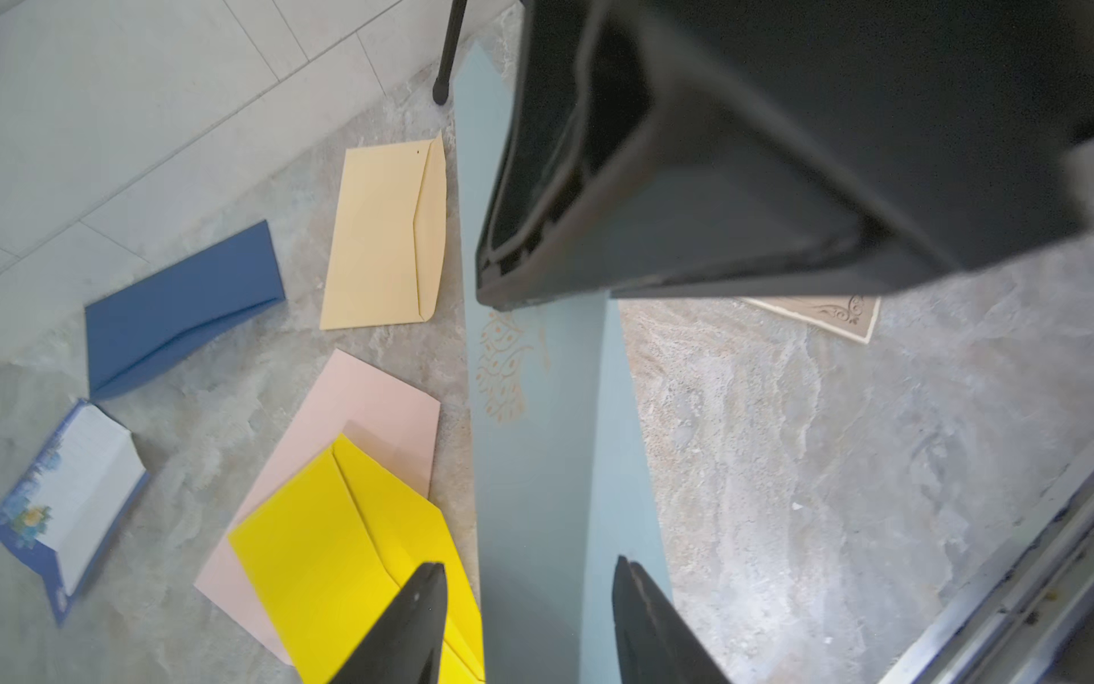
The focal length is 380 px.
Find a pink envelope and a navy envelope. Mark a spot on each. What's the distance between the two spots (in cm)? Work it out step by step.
Pink envelope: pixel (359, 402), depth ~ 35.1 cm
Navy envelope: pixel (154, 321), depth ~ 39.6 cm
Gap across the image ~ 24.5 cm
Depth gap = 39.6 - 35.1 = 4.5 cm
Straight-line distance = sqrt(gap across the image**2 + depth gap**2) = sqrt(24.5**2 + 4.5**2) = 24.9 cm
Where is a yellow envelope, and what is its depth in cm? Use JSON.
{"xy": [389, 219], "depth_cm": 40.9}
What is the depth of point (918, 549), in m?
0.275
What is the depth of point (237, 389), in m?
0.368
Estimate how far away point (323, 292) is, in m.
0.391
